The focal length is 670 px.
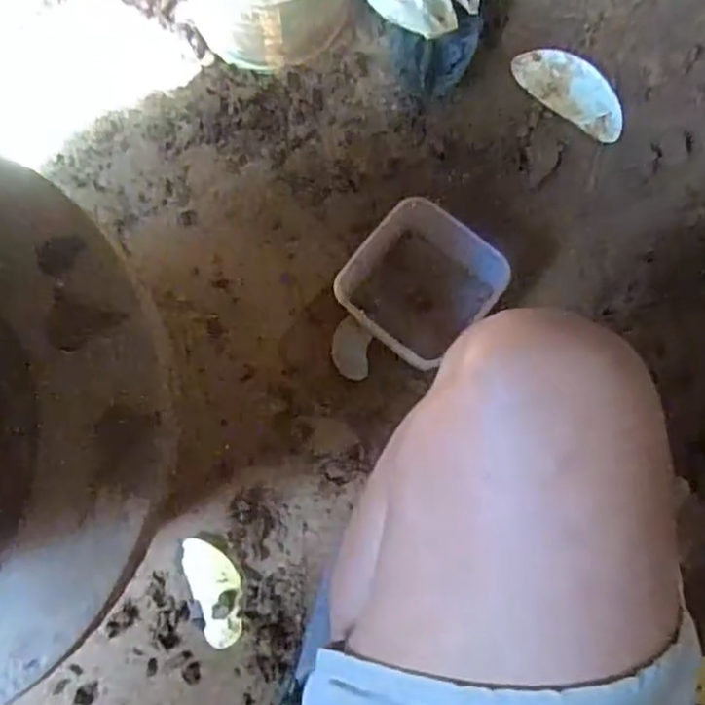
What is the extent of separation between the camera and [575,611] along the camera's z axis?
1.031ft

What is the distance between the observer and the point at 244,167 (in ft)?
2.411

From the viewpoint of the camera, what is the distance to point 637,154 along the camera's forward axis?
28.73 inches

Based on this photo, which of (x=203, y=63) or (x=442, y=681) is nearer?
(x=442, y=681)

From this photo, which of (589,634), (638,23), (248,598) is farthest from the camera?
(638,23)

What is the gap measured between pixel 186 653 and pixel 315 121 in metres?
0.575

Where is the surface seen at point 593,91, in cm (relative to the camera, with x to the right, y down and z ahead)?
(26.4, -28.6, 73.6)

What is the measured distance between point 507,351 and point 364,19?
57.0 cm

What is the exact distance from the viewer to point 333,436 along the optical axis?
2.298 ft

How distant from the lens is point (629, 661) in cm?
31.3

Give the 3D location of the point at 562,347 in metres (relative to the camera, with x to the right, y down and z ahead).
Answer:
(0.102, -0.003, 0.327)

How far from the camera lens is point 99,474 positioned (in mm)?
427

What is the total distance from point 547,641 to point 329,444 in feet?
1.323

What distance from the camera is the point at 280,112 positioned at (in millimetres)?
741

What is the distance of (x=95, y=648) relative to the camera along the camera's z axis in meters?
0.665

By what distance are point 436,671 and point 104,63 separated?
0.698 metres

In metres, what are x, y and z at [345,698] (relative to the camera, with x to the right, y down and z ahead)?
(-0.004, 0.195, 0.379)

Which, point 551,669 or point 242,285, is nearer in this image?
point 551,669

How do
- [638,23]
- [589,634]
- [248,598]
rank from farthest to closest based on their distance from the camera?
[638,23], [248,598], [589,634]

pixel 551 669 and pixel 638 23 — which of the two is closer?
pixel 551 669

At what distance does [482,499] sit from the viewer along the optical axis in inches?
12.90

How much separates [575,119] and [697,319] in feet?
0.826

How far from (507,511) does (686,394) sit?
0.466 m
